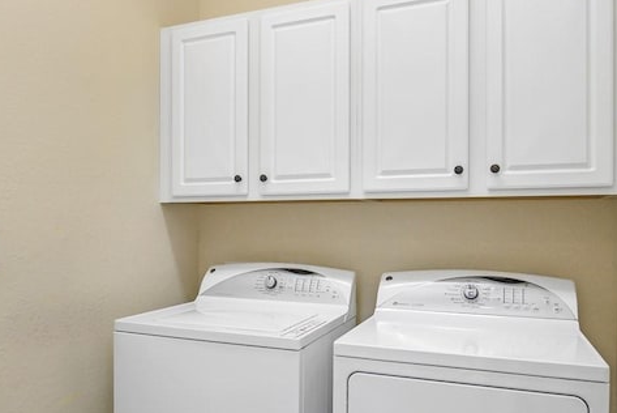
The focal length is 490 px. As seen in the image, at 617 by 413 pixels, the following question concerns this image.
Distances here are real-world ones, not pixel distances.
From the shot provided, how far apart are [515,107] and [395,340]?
0.80 meters

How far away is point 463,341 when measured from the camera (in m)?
1.42

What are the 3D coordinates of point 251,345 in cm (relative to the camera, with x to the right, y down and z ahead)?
(-17, 42, 146)

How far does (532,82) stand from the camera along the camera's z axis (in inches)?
60.6

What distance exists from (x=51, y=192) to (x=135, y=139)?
1.46ft

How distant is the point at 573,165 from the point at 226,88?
124 centimetres

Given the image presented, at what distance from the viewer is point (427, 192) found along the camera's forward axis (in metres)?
1.65

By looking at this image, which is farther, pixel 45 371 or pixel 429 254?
pixel 429 254

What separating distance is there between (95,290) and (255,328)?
0.62 meters

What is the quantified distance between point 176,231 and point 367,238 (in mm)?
839

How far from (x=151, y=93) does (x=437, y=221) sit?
126cm

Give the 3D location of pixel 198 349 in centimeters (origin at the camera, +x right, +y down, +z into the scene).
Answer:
(-34, 45, 153)

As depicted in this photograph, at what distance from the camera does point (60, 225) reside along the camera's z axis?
5.23 feet

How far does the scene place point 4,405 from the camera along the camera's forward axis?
4.62ft

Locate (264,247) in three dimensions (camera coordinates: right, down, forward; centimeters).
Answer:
(-20, 19, 222)

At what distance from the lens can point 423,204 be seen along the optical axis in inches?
77.5

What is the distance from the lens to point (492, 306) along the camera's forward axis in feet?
5.52

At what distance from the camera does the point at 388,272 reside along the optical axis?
1976 mm

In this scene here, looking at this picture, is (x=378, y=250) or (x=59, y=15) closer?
(x=59, y=15)

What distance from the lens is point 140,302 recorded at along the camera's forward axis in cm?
194
